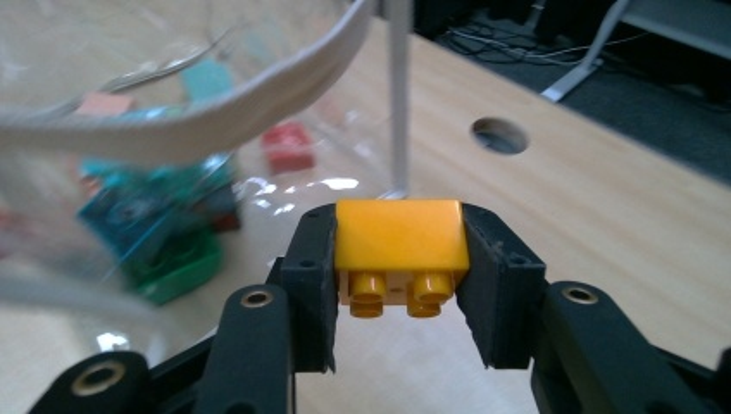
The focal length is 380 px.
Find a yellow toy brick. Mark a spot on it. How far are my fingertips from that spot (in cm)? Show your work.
Where the fingertips would meet: pixel (395, 228), depth ~ 11.2 cm
Yellow toy brick: pixel (402, 257), depth ~ 8.6 cm
Ahead = object depth - fingertip depth = 8.6 - 11.2 = -2.6 cm
Right of the fingertips ~ 0.0 cm
Down from the fingertips ~ 0.5 cm
Distance = sqrt(ahead**2 + right**2 + down**2) = sqrt((-2.6)**2 + 0.0**2 + 0.5**2) = 2.6 cm
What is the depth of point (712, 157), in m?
1.346
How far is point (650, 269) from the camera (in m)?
0.246
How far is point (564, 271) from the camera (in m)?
0.239
